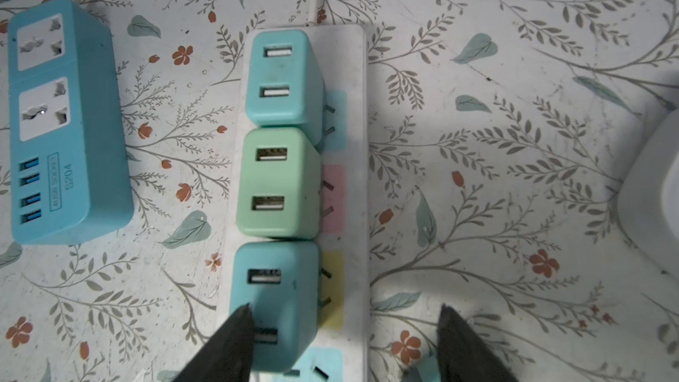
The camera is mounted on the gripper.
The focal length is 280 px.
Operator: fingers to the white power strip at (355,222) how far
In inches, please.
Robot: 2.2
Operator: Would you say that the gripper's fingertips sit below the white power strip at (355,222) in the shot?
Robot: yes
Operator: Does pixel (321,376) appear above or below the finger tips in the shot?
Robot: below
